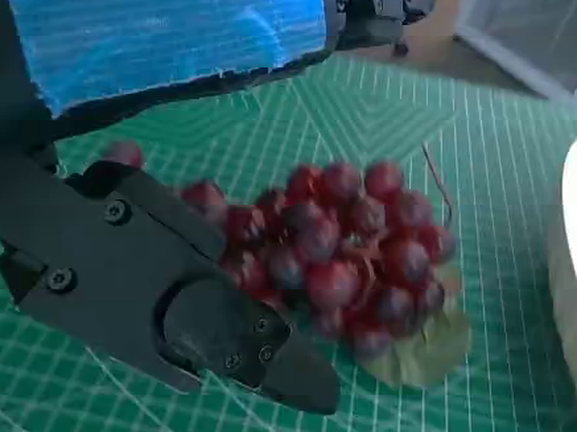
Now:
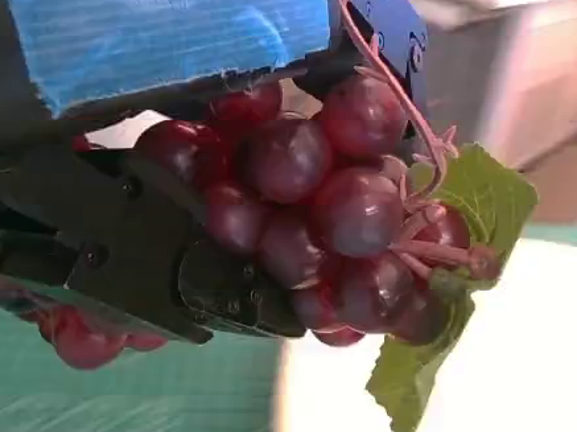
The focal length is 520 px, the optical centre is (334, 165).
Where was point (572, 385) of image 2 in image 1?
out of view
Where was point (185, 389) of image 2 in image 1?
hidden
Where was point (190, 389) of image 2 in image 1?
hidden
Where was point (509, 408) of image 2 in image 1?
out of view
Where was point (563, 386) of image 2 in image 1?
out of view
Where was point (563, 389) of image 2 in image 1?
out of view
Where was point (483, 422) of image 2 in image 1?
out of view
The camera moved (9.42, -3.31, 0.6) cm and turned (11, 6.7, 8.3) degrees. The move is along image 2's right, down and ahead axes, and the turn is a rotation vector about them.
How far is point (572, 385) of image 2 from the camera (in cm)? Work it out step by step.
In image 1: out of view, so can't triangulate
Depth ≈ 29.2 cm
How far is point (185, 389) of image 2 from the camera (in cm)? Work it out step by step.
In image 1: hidden, so can't triangulate
Depth ≈ 26.4 cm
